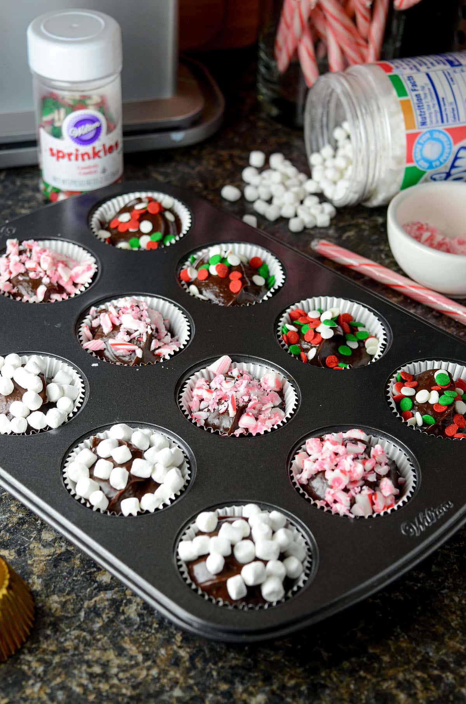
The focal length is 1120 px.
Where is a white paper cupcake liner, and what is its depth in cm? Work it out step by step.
Position in the image: (243, 605)
Edges: (176, 557), (309, 568)
Size in pixels = √((309 - 176)² + (568 - 557)²) = 133 px
Actual size ≈ 6.7 cm
Distance = focal length × actual size / size in pixels = 1120 × 6.7 / 133 = 56.4 cm
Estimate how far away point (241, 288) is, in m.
0.700
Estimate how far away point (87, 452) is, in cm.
59.4
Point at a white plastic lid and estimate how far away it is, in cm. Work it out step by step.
Position in the image: (75, 46)
Edges: (27, 44), (120, 46)
Size in pixels = √((120 - 27)² + (46 - 44)²) = 93 px
Actual size ≈ 5.8 cm
Distance = focal length × actual size / size in pixels = 1120 × 5.8 / 93 = 69.8 cm
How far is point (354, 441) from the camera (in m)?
0.609
